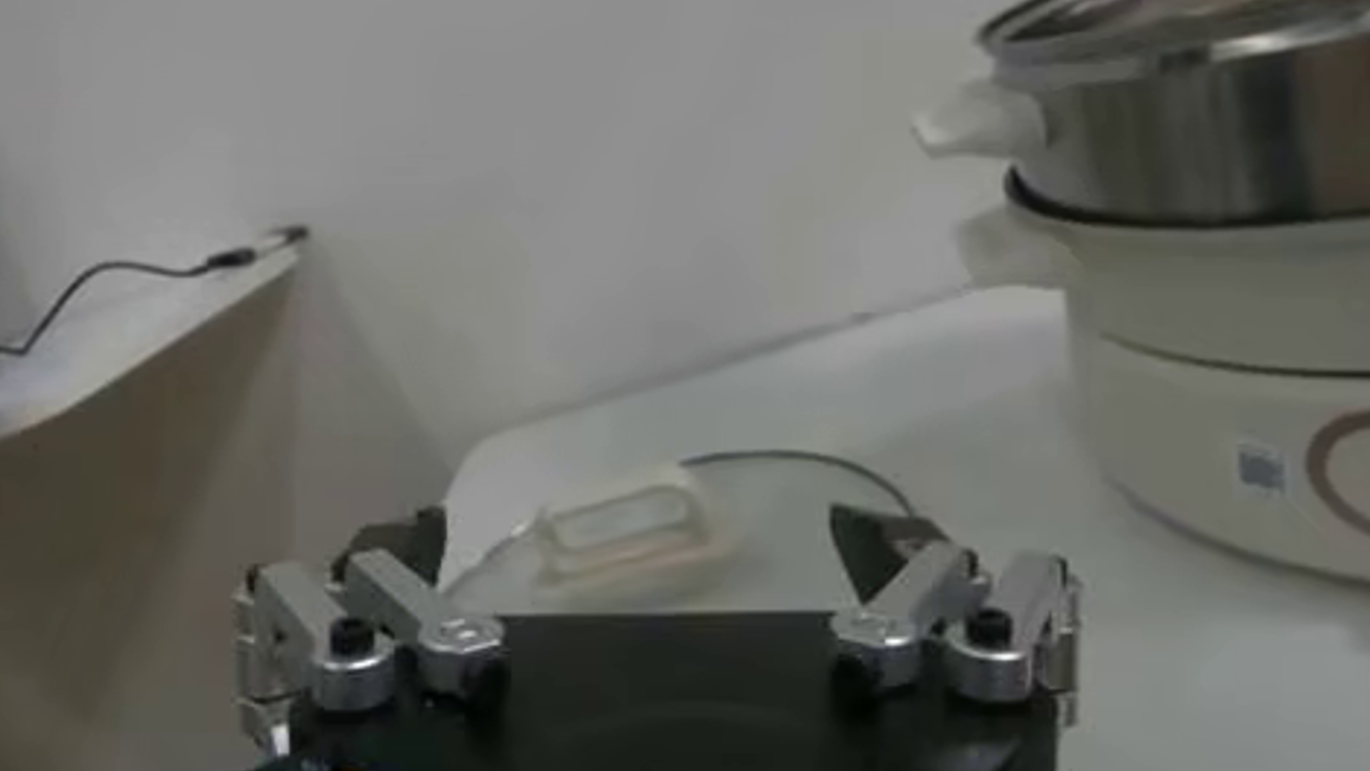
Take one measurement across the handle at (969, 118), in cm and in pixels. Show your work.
Physical size ≈ 5.1 cm
Edge pixels: (918, 116), (1044, 121)
Size in the image = √((1044 − 918)² + (121 − 116)²) = 126 px
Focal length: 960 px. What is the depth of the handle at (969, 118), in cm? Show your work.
Distance from the camera = focal length × physical size ÷ size in the image = 960 × 5.1 ÷ 126 = 38.9 cm
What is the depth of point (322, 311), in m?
0.808
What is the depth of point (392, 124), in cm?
75.7
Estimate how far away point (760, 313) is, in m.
0.769
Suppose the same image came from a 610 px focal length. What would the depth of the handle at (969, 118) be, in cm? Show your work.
Distance from the camera = focal length × physical size ÷ size in the image = 610 × 5.1 ÷ 126 = 24.7 cm
